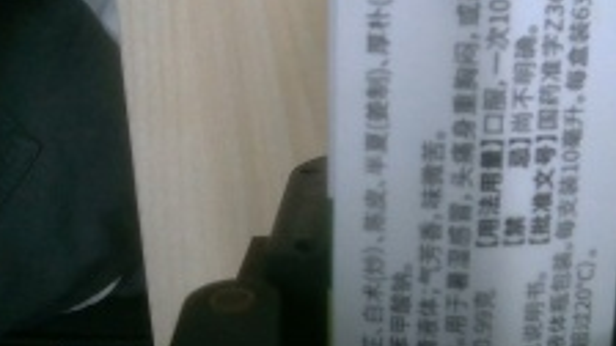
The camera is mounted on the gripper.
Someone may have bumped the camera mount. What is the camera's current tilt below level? 79°
